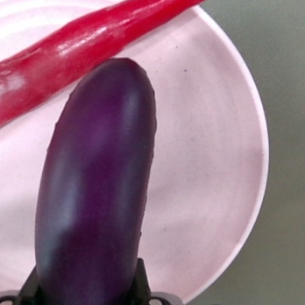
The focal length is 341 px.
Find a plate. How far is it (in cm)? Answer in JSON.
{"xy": [213, 197], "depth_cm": 17.7}
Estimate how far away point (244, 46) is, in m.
0.166
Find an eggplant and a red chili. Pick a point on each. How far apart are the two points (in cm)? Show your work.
Eggplant: at (95, 188), depth ≈ 10.6 cm
Red chili: at (29, 78), depth ≈ 14.9 cm
Gap in the image plane ≈ 5.3 cm
Depth gap = 14.9 - 10.6 = 4.3 cm
Straight-line distance = sqrt(gap in the image plane^2 + depth gap^2) = sqrt(5.3^2 + 4.3^2) = 6.8 cm
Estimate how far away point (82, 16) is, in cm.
15.4
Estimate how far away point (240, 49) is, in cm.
16.7
